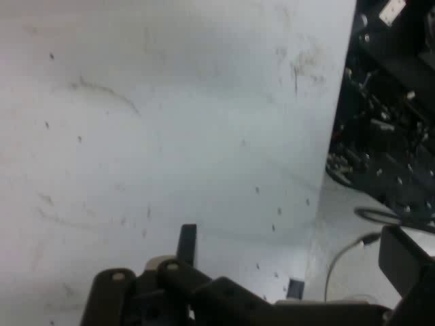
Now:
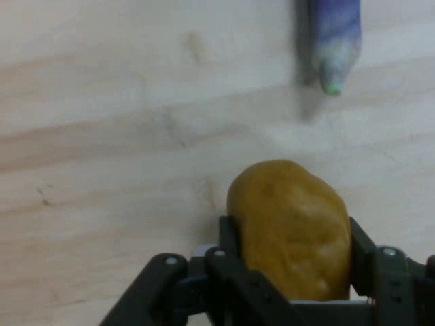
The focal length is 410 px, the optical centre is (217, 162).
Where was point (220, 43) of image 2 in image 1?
out of view
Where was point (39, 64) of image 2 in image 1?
out of view
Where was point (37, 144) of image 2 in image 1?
out of view
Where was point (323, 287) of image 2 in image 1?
out of view
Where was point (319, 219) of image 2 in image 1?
out of view
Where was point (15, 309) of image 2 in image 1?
out of view
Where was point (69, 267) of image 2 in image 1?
out of view
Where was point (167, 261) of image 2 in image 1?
on the gripper
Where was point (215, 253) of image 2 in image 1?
on the gripper
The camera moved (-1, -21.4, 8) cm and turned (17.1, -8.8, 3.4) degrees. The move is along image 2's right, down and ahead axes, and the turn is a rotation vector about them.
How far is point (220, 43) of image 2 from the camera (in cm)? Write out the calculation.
Same point in image 1: out of view, so can't triangulate
Estimated depth ≈ 26.5 cm
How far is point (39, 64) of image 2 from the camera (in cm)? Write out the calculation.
Same point in image 1: out of view, so can't triangulate
Estimated depth ≈ 26.6 cm
